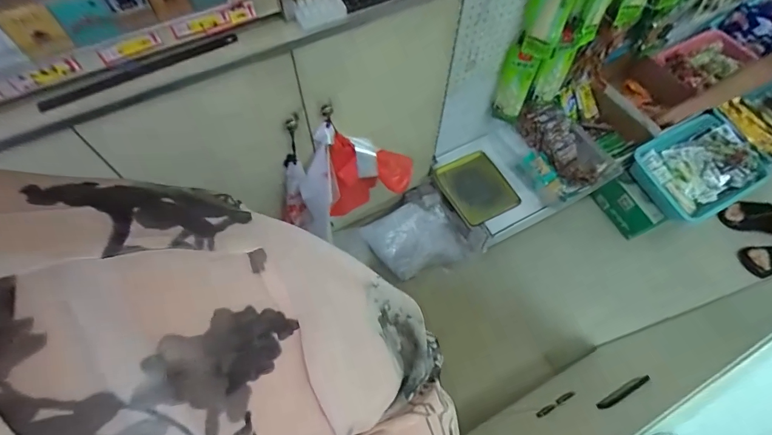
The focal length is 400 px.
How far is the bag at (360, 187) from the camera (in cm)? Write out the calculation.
Opposite edges: (336, 129), (336, 217)
Physical span ≈ 24.1 cm
Span in pixels = 217 - 129 = 88 px
Depth = focal length × physical span / span in pixels = 400 × 24.1 / 88 = 109.5 cm
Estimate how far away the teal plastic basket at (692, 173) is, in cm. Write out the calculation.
Opposite edges: (651, 200), (746, 139)
Physical span ≈ 37.8 cm
Span in pixels = √((746 - 651)² + (200 - 139)²) = 113 px
Depth = focal length × physical span / span in pixels = 400 × 37.8 / 113 = 133.8 cm
